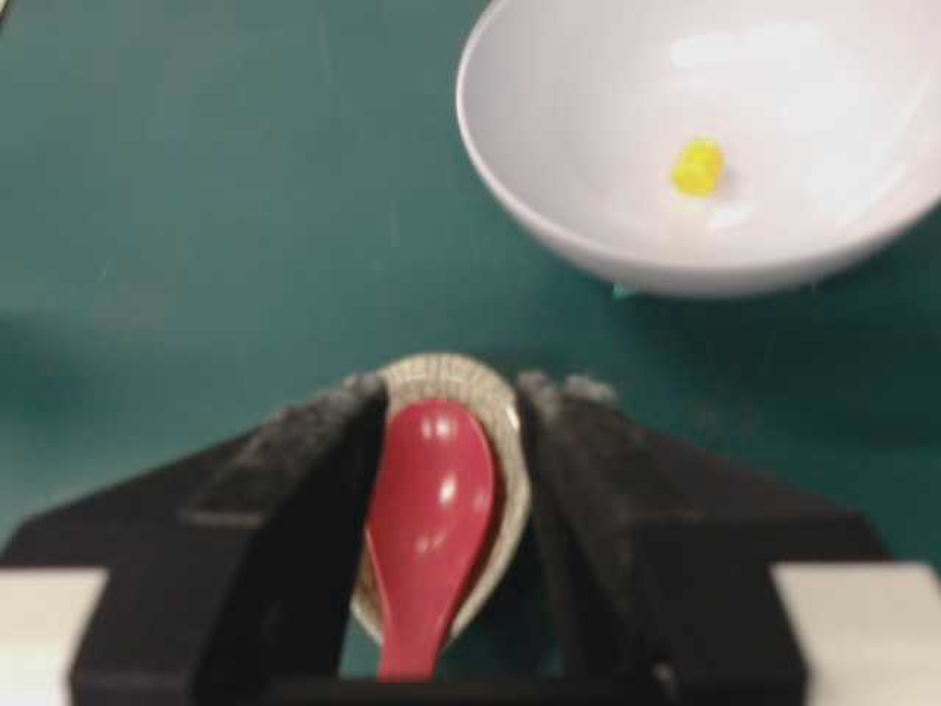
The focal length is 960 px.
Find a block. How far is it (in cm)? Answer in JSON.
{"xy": [699, 166], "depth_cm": 31.0}
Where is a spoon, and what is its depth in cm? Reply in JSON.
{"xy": [430, 499], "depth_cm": 26.6}
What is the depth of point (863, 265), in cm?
31.0
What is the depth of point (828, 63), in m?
0.318
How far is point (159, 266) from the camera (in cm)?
36.1
